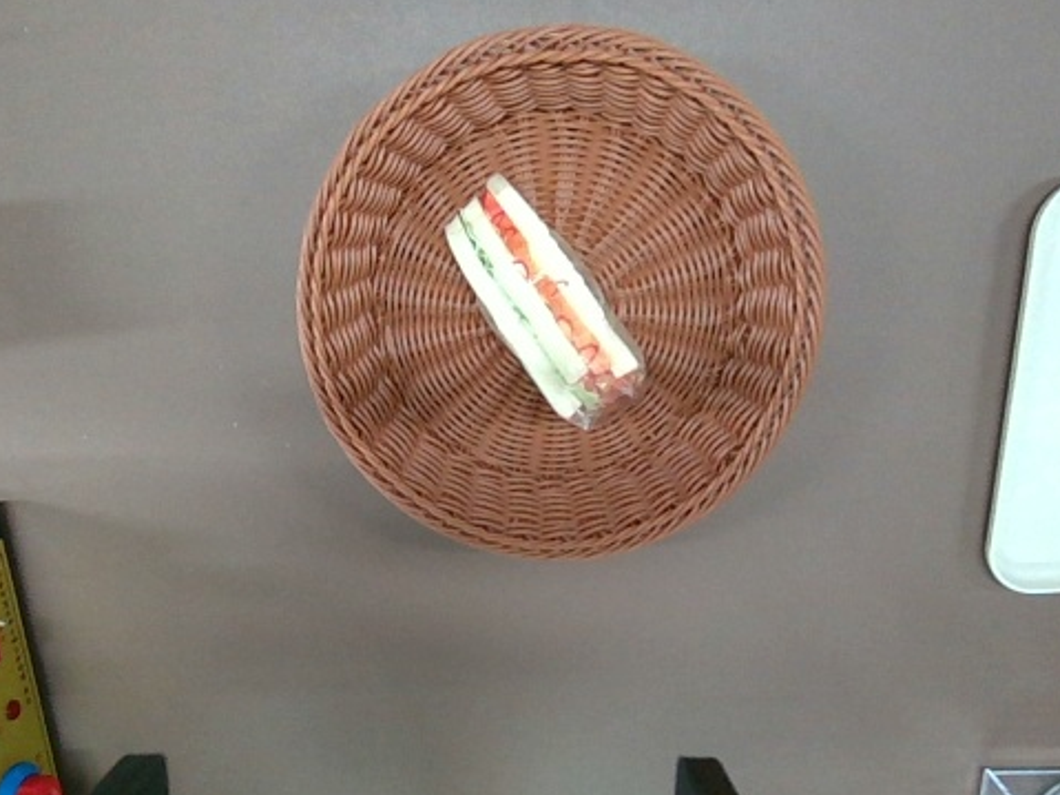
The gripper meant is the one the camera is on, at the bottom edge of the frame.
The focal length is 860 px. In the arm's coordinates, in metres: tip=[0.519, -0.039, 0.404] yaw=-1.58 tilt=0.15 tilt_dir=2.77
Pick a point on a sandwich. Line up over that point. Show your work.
Sandwich: pixel (543, 304)
Spot straight below the gripper: (503, 387)
Offset right in the picture ≈ 0.024 m
Offset up in the picture ≈ 0.058 m
Picture right, in the arm's axes = (cos(yaw), sin(yaw)) = (cos(-1.58), sin(-1.58)) = (-0.009, -1.000)
Picture up, in the arm's axes = (-sin(yaw), cos(yaw)) = (1.000, -0.009)
Move = offset right · picture right + offset up · picture up = 0.024 · (-0.009, -1.000) + 0.058 · (1.000, -0.009) = (0.058, -0.025) m
Target = tip + move = (0.519, -0.039) + (0.058, -0.025) = (0.577, -0.064) m
Distance to move = √(0.058² + (-0.025)²) = 0.063 m
Lined up to begin with (within 0.02 m)? 0.063 ≥ 0.02, so no
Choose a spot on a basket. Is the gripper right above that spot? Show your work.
Basket: pixel (379, 395)
Spot straight below the gripper: (503, 387)
Offset right in the picture ≈ -0.075 m
Offset up in the picture ≈ -0.003 m
Picture right, in the arm's axes = (cos(yaw), sin(yaw)) = (cos(-1.58), sin(-1.58)) = (-0.009, -1.000)
Picture up, in the arm's axes = (-sin(yaw), cos(yaw)) = (1.000, -0.009)
Move = offset right · picture right + offset up · picture up = -0.075 · (-0.009, -1.000) + (-0.003) · (1.000, -0.009) = (-0.002, 0.075) m
Target = tip + move = (0.519, -0.039) + (-0.002, 0.075) = (0.517, 0.036) m
Distance to move = √((-0.002)² + 0.075²) = 0.075 m
Lined up (within 0.02 m)? 0.075 ≥ 0.02, so no
